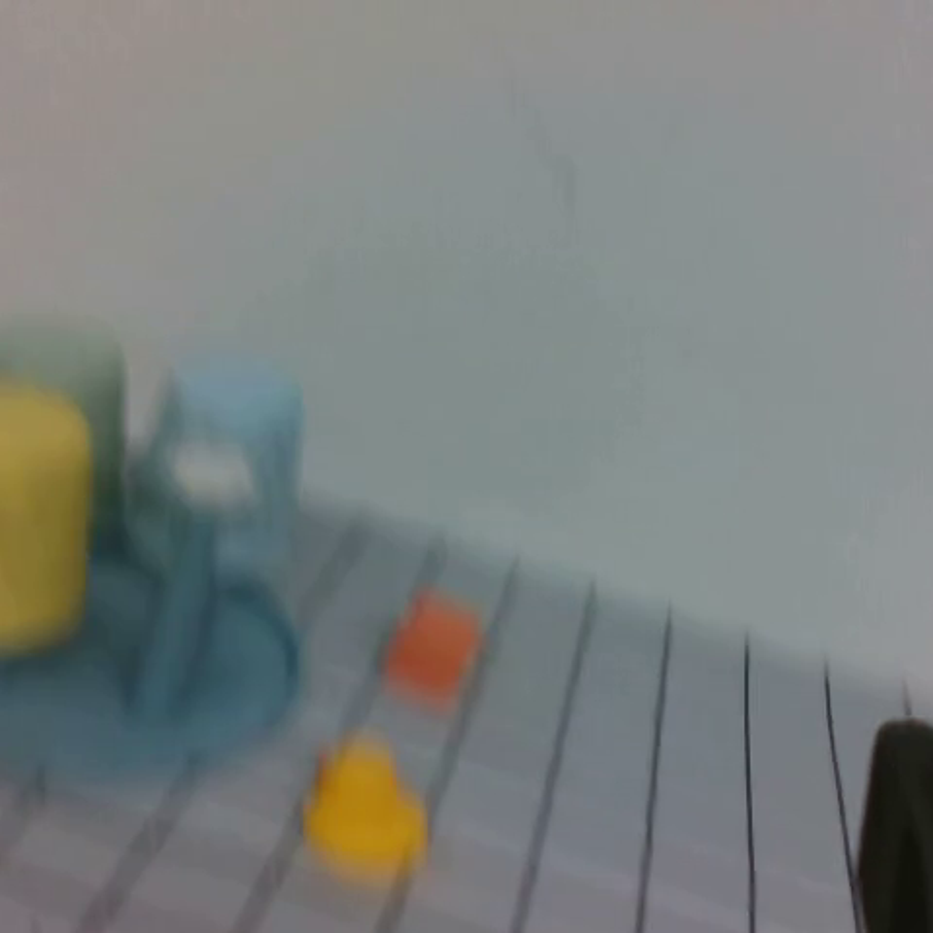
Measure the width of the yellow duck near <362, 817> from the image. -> The yellow duck near <362, 817>: about 1.6 inches.
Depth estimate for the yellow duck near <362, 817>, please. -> Approximately 16.8 inches.
